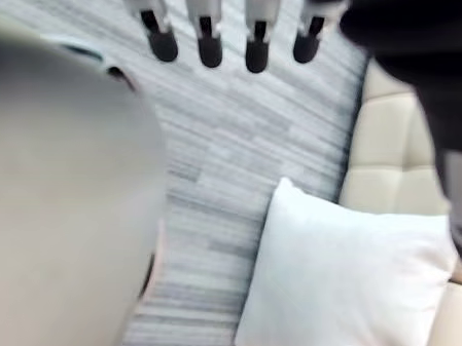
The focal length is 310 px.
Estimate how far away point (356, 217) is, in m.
0.57
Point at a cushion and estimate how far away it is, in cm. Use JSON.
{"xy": [348, 284], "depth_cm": 50.9}
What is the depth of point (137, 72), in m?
0.59
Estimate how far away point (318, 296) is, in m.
0.53
